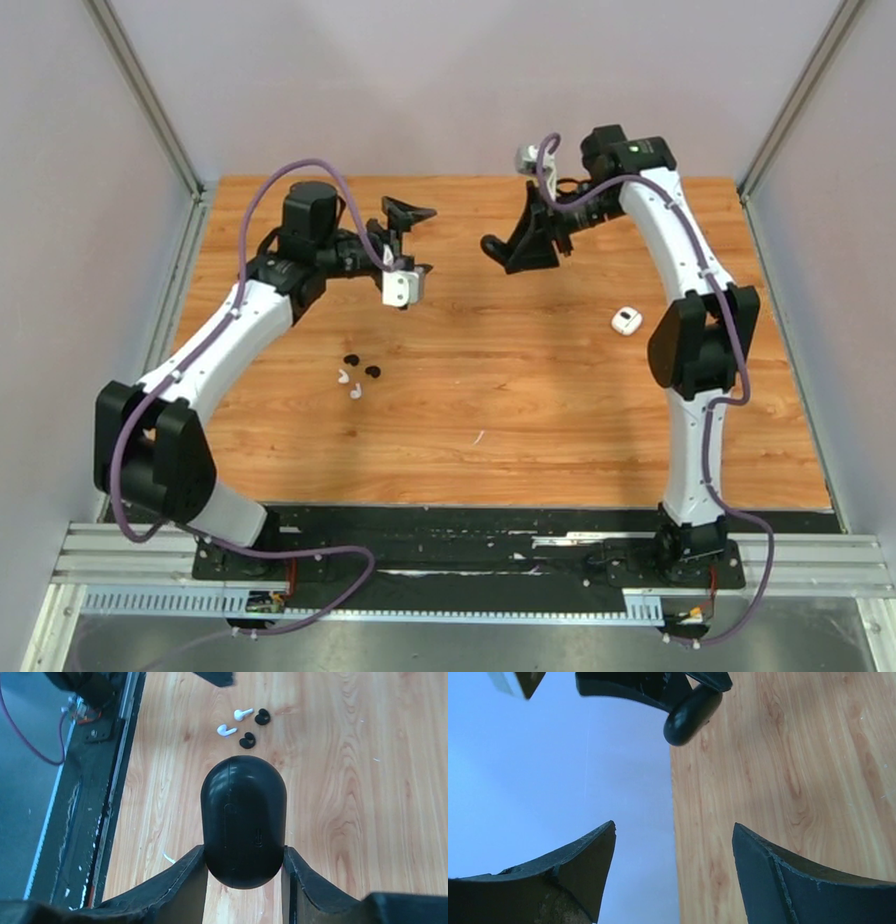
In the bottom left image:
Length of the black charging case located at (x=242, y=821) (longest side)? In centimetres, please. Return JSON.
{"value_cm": 6.4}
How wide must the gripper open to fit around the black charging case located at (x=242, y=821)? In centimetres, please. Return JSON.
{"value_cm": 3.8}
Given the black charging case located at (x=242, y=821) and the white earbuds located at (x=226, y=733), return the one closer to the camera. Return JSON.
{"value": "black charging case"}
